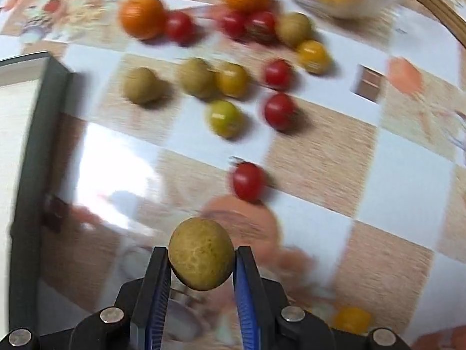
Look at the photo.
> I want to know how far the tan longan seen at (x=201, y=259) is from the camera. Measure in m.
It's roughly 0.106 m from the lens.
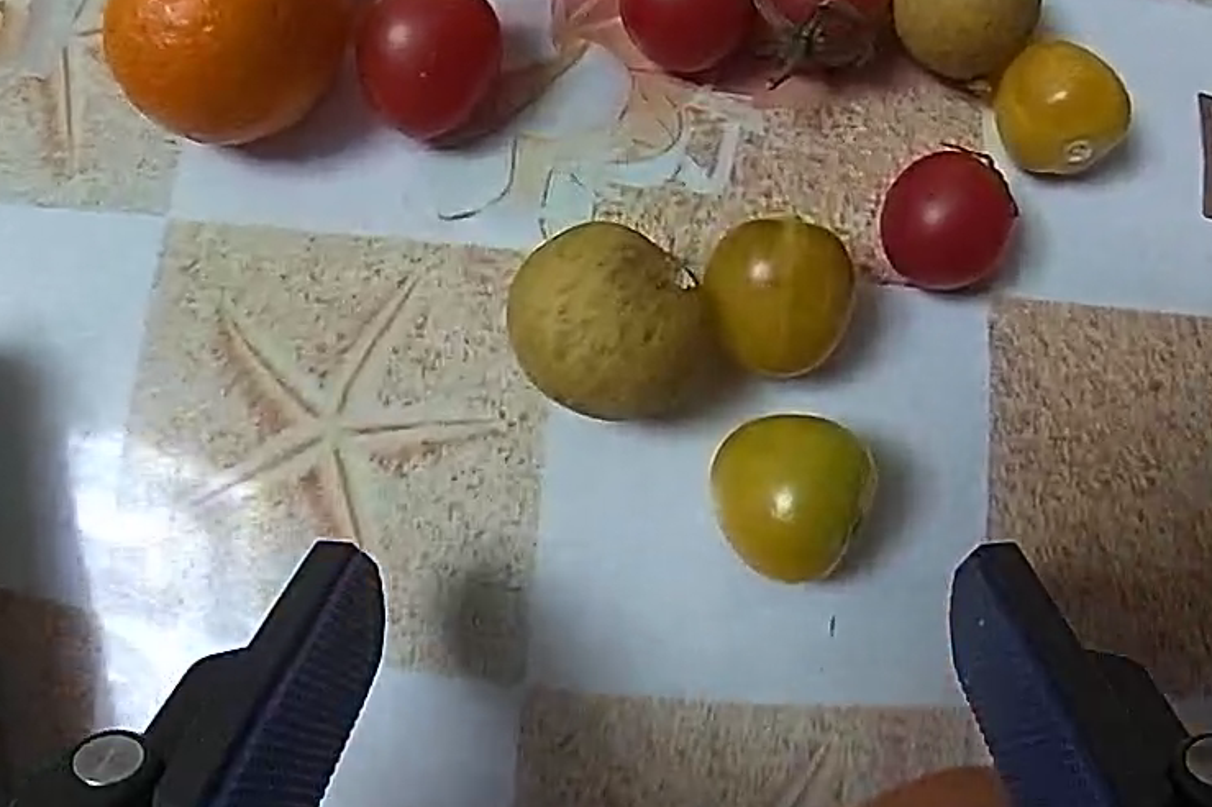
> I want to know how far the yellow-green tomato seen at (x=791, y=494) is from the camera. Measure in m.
It's roughly 0.126 m from the lens.
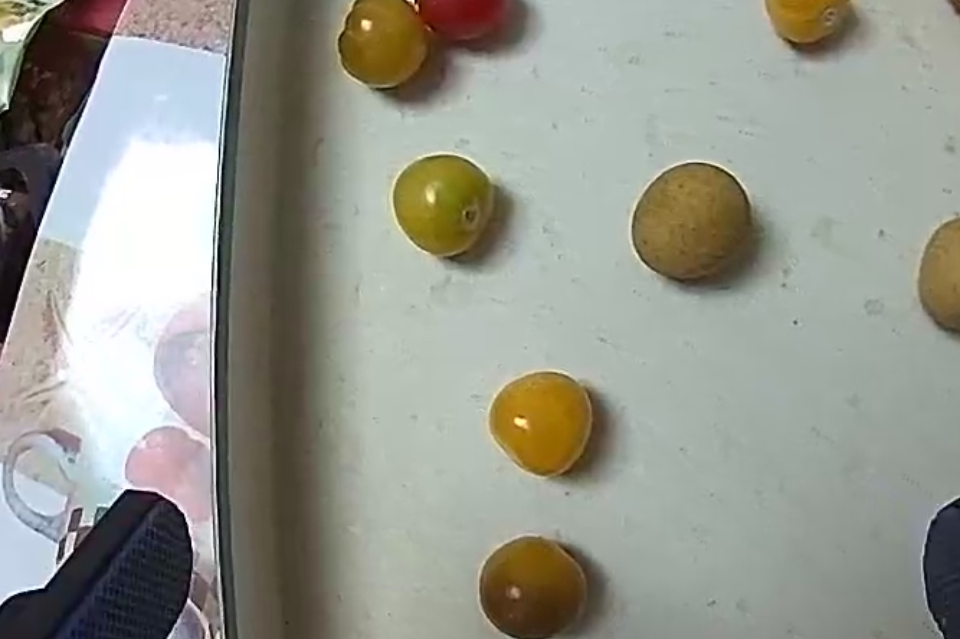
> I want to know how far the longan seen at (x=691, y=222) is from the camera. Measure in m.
It's roughly 0.189 m from the lens.
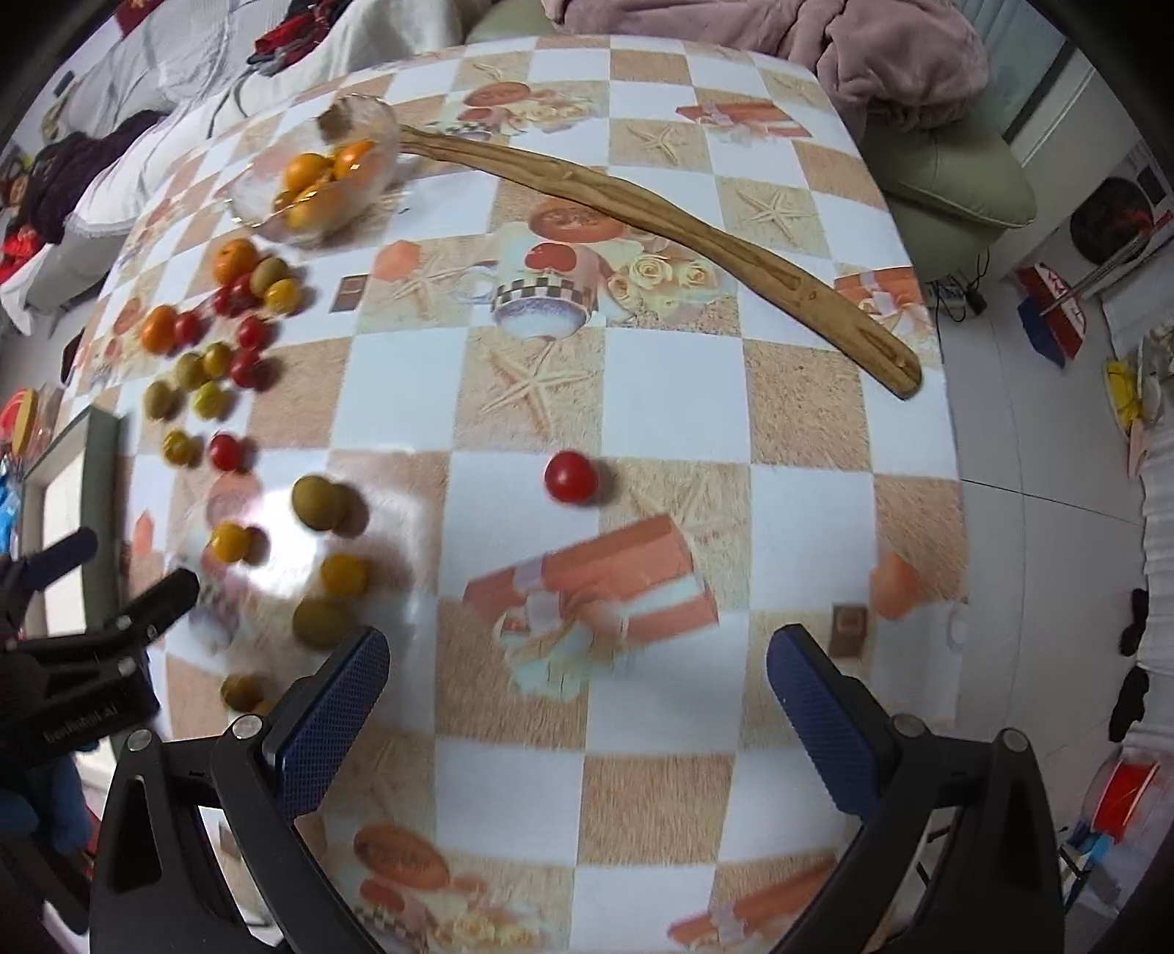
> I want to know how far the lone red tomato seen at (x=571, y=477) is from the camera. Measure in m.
It's roughly 0.174 m from the lens.
